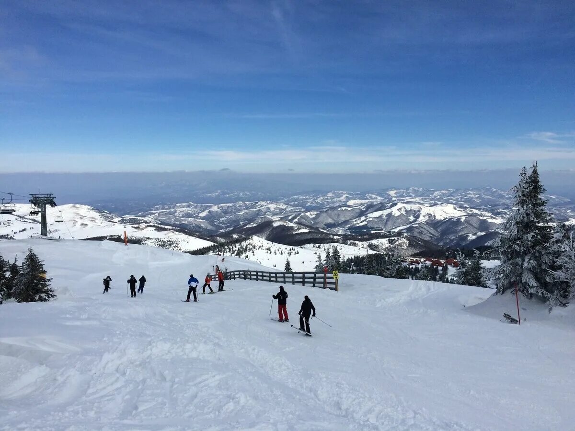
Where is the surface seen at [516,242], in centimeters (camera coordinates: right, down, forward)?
(1191, 141, 1662)

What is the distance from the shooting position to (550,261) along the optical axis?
1579cm

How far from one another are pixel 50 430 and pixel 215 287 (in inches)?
917

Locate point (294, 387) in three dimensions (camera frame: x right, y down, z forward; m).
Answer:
(0.18, 4.28, 7.96)

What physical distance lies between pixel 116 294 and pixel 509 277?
2524 cm

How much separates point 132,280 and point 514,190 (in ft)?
78.2

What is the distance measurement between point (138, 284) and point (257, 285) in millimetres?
13681

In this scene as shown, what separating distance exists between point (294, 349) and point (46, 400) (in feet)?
22.6

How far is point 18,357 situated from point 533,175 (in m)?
22.2

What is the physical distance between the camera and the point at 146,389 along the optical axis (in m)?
7.21

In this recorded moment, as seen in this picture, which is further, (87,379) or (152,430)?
(87,379)

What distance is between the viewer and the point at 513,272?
1686 centimetres

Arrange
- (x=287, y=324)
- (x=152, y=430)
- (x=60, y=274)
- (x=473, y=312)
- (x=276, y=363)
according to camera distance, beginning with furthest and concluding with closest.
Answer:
1. (x=60, y=274)
2. (x=473, y=312)
3. (x=287, y=324)
4. (x=276, y=363)
5. (x=152, y=430)

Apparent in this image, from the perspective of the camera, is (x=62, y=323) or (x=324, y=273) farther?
(x=324, y=273)

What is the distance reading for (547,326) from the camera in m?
14.0

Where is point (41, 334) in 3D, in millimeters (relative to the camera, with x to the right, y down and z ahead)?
(-7078, 3432, 9227)

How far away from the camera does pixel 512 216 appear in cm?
1742

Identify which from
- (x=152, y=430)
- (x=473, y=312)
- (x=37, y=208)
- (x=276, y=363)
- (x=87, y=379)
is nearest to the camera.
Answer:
(x=152, y=430)

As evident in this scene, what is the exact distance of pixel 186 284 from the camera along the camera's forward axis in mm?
31328

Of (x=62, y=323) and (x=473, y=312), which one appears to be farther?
(x=473, y=312)

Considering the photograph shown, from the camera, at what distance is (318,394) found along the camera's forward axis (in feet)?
25.0

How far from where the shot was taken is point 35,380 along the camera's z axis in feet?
23.2

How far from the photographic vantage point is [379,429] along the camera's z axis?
617 centimetres
